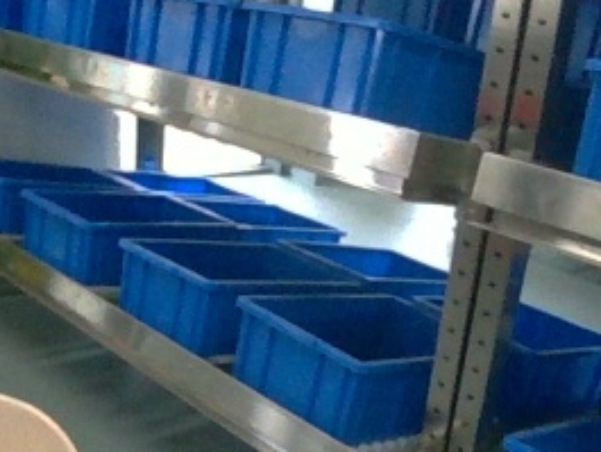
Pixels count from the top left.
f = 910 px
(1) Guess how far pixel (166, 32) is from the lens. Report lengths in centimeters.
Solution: 194.3 centimeters or so.
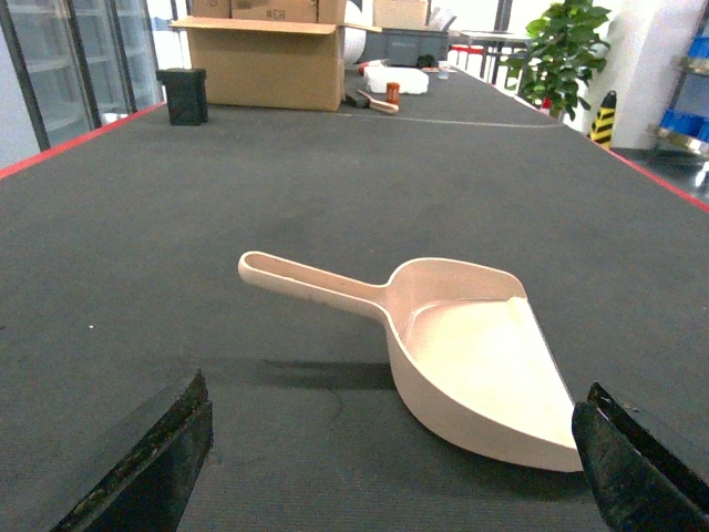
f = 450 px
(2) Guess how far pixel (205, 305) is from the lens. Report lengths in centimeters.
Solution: 46.7 centimeters or so.
